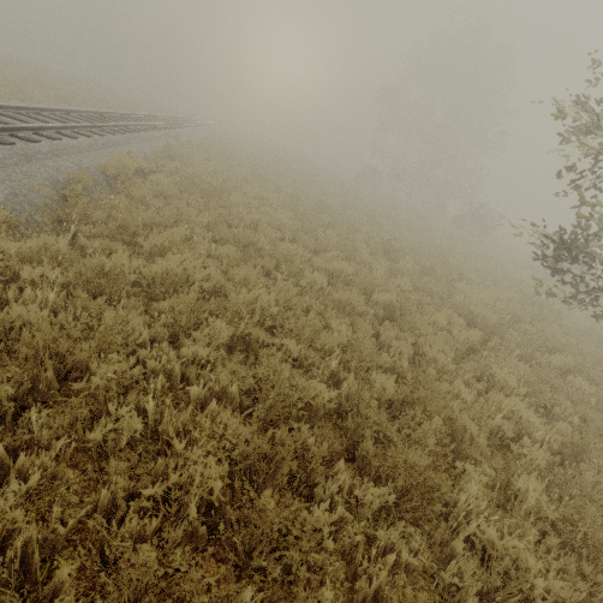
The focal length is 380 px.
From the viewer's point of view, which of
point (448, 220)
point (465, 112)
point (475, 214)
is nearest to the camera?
point (475, 214)

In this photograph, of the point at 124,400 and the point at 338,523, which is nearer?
the point at 338,523

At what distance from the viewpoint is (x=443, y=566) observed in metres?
3.51

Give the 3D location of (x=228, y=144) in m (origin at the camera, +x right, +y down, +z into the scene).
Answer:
(-5.49, -12.06, 28.83)

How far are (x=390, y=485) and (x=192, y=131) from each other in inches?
1169

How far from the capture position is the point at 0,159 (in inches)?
293

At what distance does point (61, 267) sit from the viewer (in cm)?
531

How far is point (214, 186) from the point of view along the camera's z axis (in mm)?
12444

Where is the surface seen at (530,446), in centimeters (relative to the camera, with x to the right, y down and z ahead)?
(311, 194, 519)

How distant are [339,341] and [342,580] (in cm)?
299

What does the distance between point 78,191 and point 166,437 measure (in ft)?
20.5

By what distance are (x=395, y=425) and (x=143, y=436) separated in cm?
260

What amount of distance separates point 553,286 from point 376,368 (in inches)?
234

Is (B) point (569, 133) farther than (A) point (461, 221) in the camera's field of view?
No

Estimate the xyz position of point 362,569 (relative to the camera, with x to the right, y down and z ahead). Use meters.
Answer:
(0.46, 1.98, 3.01)

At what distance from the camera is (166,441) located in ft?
11.6

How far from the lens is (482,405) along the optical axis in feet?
19.2

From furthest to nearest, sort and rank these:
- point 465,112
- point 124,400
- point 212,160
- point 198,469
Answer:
point 465,112
point 212,160
point 124,400
point 198,469

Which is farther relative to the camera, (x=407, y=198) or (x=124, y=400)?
(x=407, y=198)

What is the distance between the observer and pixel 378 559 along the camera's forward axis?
3.08 m

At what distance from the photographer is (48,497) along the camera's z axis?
301cm
